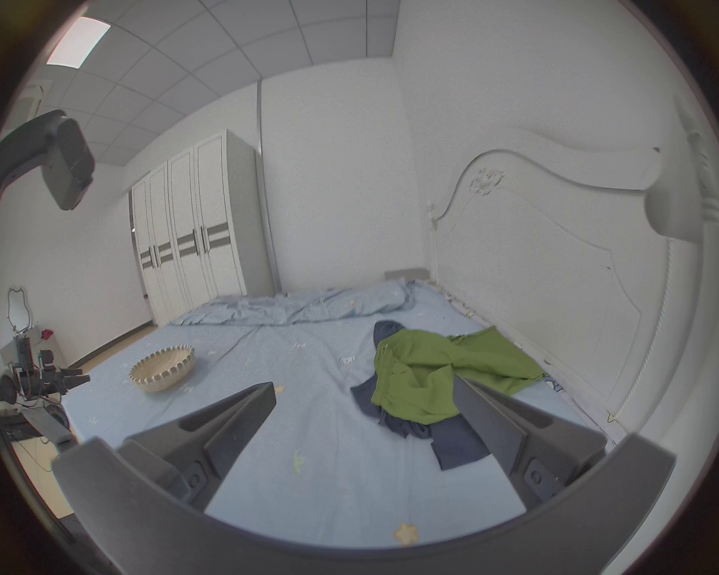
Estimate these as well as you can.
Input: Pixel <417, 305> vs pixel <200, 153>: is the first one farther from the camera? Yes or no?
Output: No
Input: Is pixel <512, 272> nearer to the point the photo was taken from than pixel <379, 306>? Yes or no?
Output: Yes
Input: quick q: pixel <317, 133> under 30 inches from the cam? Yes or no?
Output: No
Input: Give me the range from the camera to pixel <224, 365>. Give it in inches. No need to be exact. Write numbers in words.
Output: Twenty-four inches
